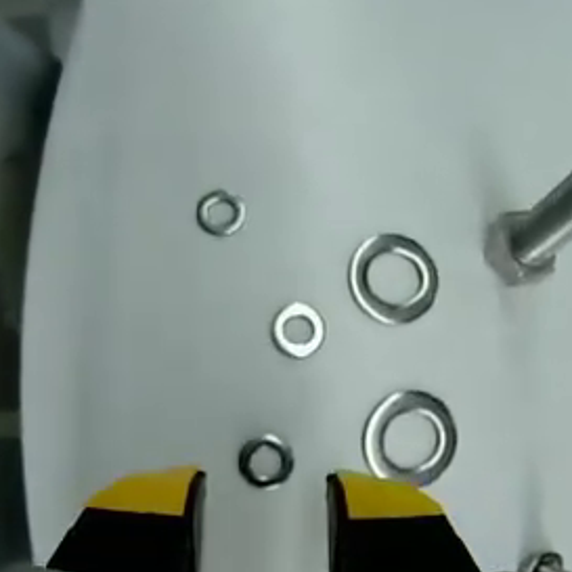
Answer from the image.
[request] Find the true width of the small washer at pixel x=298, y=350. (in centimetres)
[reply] 1.9
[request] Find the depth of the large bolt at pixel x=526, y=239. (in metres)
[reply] 0.145
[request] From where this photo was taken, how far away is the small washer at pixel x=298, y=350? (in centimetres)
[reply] 15.8
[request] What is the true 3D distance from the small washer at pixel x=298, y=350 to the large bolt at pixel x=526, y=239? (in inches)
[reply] 3.9
